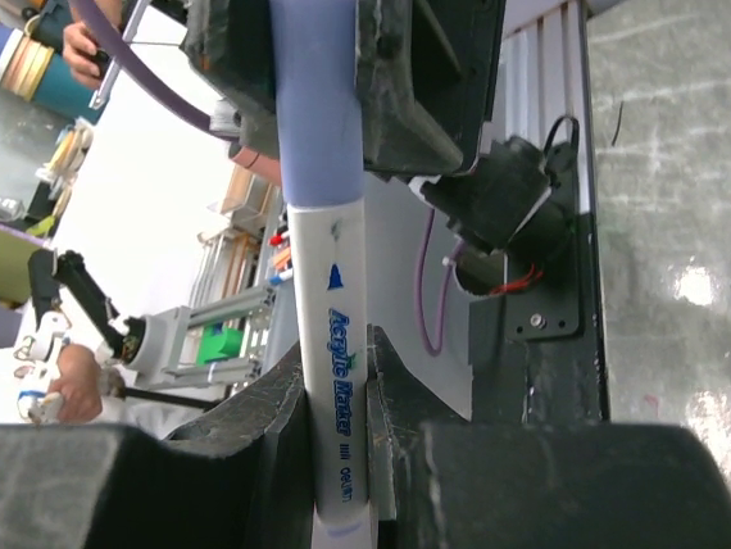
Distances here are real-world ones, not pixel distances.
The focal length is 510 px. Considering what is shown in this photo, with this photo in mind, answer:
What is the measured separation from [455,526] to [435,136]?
0.086 m

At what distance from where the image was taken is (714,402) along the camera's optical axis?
0.342m

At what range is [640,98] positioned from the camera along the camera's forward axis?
1.529 ft

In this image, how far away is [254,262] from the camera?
2.300 m

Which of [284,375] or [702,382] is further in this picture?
[702,382]

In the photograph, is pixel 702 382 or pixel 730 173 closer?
pixel 702 382

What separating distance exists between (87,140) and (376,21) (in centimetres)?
255.5

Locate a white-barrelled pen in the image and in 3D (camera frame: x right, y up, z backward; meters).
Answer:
[334,314], at (-0.006, -0.007, -0.093)

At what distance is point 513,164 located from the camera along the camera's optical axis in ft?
1.215

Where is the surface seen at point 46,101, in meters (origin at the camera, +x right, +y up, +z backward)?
(-1.388, 0.751, -2.157)

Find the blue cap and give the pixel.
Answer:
[316,95]

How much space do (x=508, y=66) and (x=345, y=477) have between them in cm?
61.1

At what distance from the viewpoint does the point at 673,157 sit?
1.390 ft

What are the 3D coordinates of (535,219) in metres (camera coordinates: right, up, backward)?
(0.143, 0.046, -0.423)

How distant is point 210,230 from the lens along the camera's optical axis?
235.4 centimetres

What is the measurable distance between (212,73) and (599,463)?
0.060m

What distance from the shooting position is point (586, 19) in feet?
1.840

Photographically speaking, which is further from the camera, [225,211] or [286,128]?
[225,211]

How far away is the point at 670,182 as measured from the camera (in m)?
0.419
